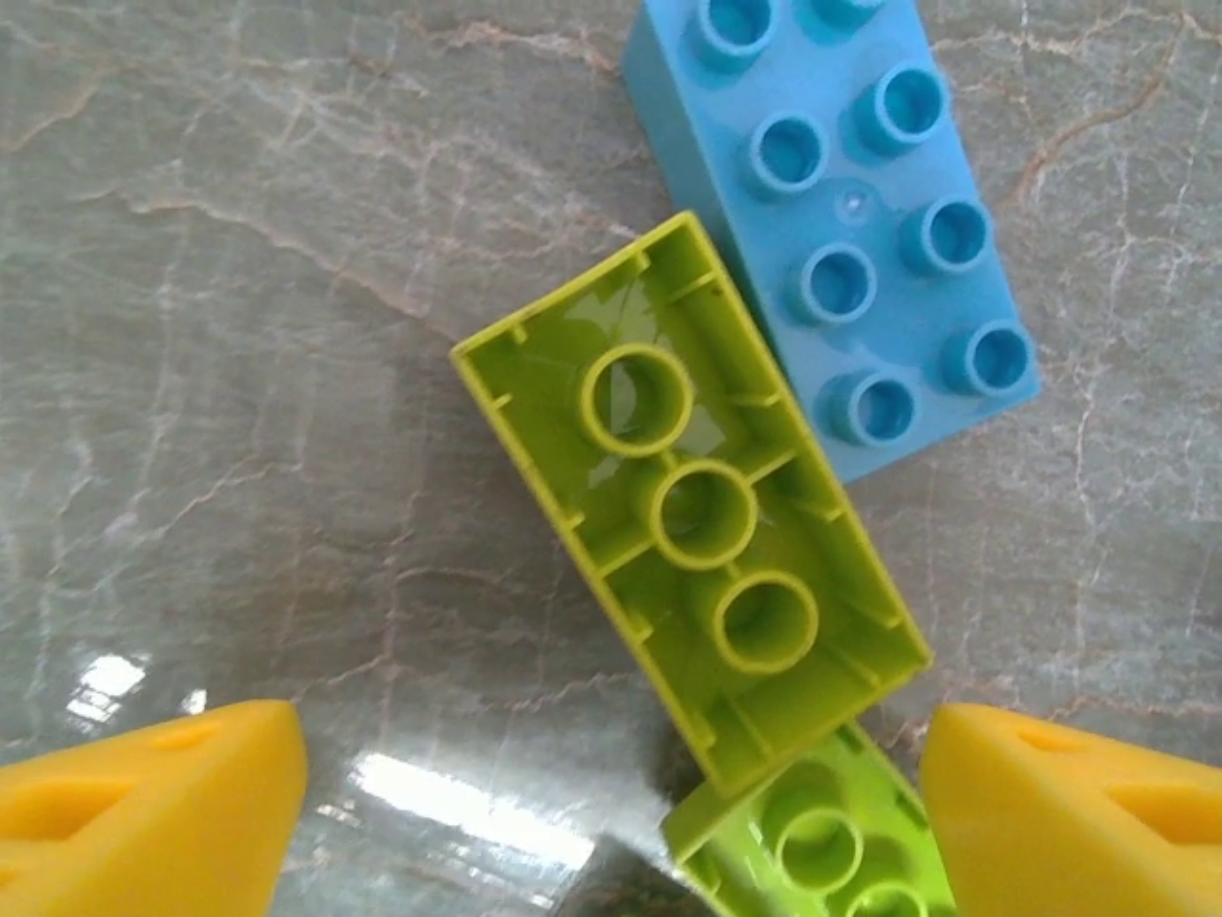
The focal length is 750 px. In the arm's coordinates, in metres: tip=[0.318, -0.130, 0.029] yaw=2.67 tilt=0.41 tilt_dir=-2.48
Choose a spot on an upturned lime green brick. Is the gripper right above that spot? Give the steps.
Upturned lime green brick: at (697, 516)
Where the gripper would land: (589, 683)
Offset right in the image ≈ 0.013 m
Offset up in the image ≈ 0.027 m
Image right, in the arm's axes = (cos(yaw), sin(yaw)) = (cos(2.67), sin(2.67)) = (-0.891, 0.454)
Image up, in the arm's axes = (-sin(yaw), cos(yaw)) = (-0.454, -0.891)
Move = offset right · image right + offset up · image up = 0.013 · (-0.891, 0.454) + 0.027 · (-0.454, -0.891) = (-0.024, -0.018) m
Goal = tip + move = (0.318, -0.130) + (-0.024, -0.018) = (0.294, -0.148) m
Distance to move = √((-0.024)² + (-0.018)²) = 0.030 m
Lined up (within 0.02 m)? 0.030 ≥ 0.02, so no
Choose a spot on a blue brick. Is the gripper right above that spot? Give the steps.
Blue brick: at (841, 211)
Where the gripper would land: (589, 683)
Offset right in the image ≈ 0.029 m
Offset up in the image ≈ 0.065 m
Image right, in the arm's axes = (cos(yaw), sin(yaw)) = (cos(2.67), sin(2.67)) = (-0.891, 0.454)
Image up, in the arm's axes = (-sin(yaw), cos(yaw)) = (-0.454, -0.891)
Move = offset right · image right + offset up · image up = 0.029 · (-0.891, 0.454) + 0.065 · (-0.454, -0.891) = (-0.055, -0.045) m
Goal = tip + move = (0.318, -0.130) + (-0.055, -0.045) = (0.263, -0.175) m
Distance to move = √((-0.055)² + (-0.045)²) = 0.071 m
Lined up (within 0.02 m)? 0.071 ≥ 0.02, so no
